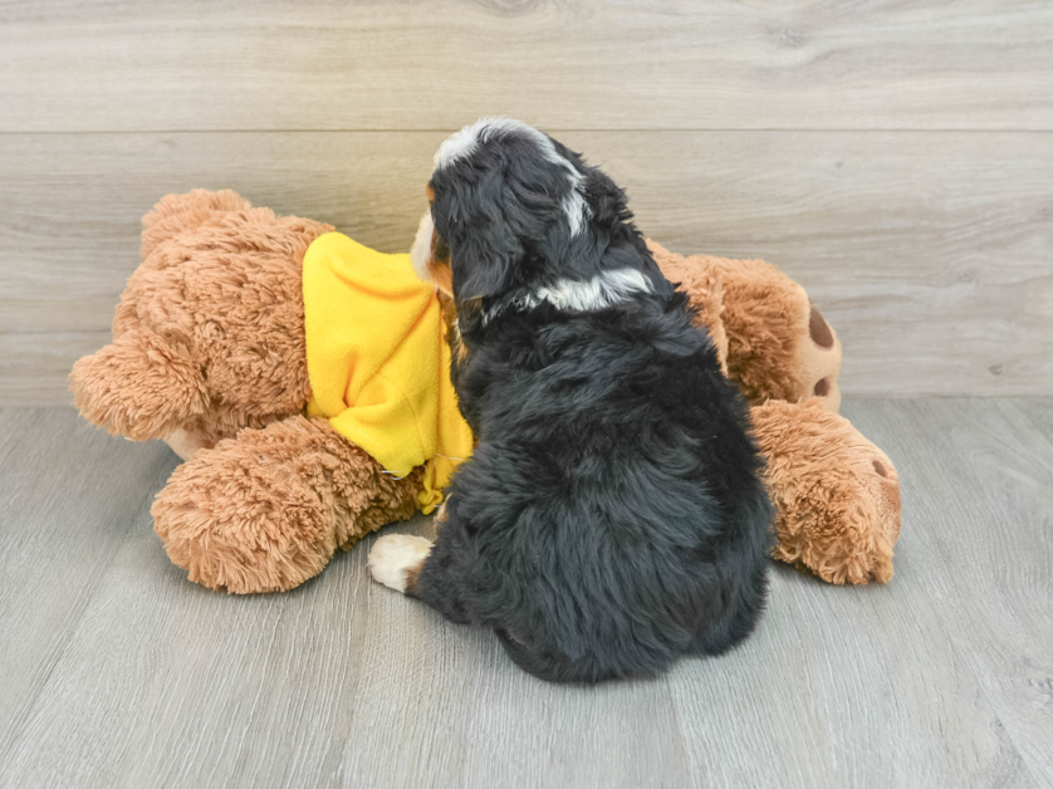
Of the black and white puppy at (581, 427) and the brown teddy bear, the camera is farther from the brown teddy bear.
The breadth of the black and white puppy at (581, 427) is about 19.1 centimeters.
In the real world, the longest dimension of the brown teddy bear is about 46.4 centimeters.
